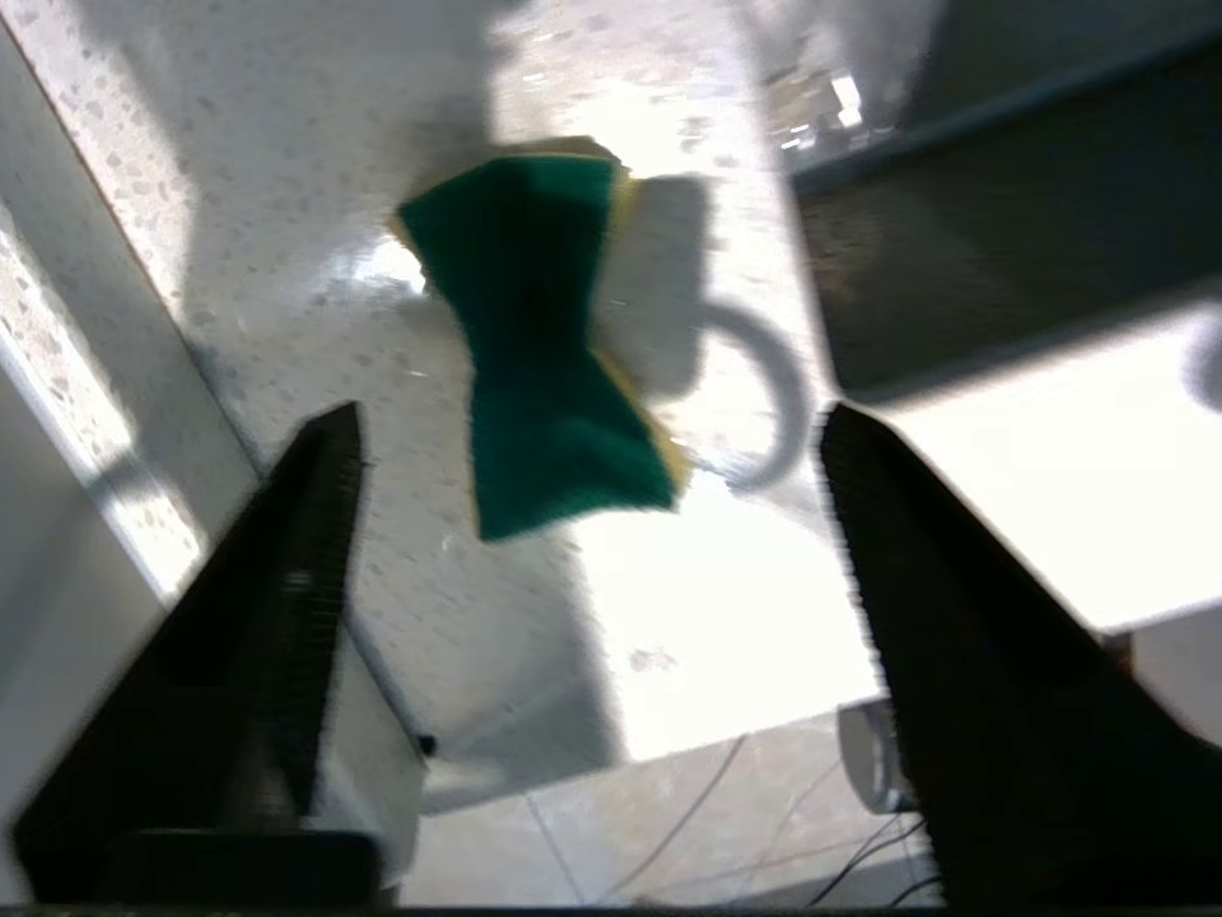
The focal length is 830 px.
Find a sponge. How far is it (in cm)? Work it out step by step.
Position in the image: (537, 382)
Edge pixels: (503, 150), (576, 517)
Span in the image = √((576 - 503)² + (517 - 150)²) = 374 px
Actual span ≈ 9.3 cm
Distance = focal length · actual span / span in the image = 830 · 9.3 / 374 = 20.6 cm
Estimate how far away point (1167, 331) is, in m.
0.22
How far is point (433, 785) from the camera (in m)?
0.29
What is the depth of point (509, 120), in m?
0.20
